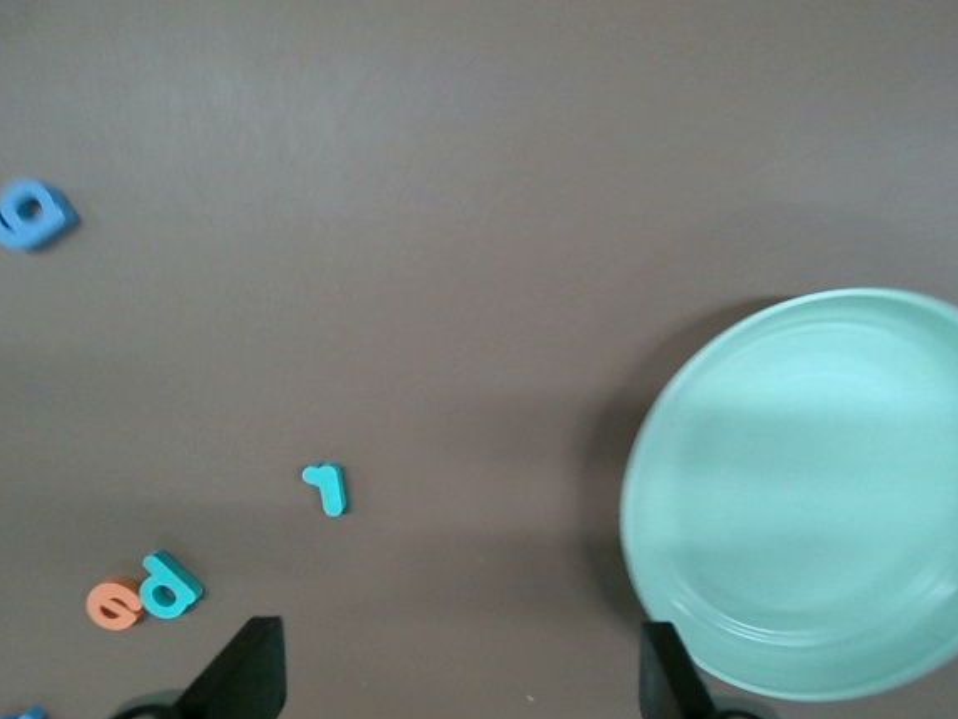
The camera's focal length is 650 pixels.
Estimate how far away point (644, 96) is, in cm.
28.3
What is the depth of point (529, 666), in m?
0.336
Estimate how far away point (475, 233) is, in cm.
29.3
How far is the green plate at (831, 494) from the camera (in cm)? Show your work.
Real size ≈ 19.7 cm
Opposite edges: (831, 291), (831, 698)
Apparent size = 698 - 291 = 407 px
Distance from the camera = focal length * real size / apparent size = 650 * 19.7 / 407 = 31.5 cm
